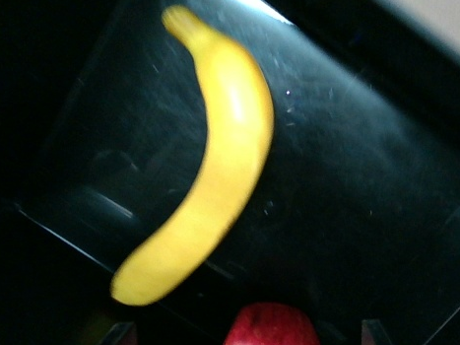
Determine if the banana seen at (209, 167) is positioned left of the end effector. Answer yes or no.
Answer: Yes.
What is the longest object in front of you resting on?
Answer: The banana is resting on a shiny, scuffed black surface.
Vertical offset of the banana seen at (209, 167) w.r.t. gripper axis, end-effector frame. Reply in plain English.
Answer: It's 68 mm up.
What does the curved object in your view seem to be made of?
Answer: Smooth plastic, like a toy
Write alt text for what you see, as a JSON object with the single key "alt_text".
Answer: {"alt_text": "A yellow banana lying on a shiny black surface, with a red, rounded object partly visible at the bottom edge."}
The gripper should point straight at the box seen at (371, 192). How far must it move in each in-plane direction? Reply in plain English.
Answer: The move is 72 mm right and 50 mm up.
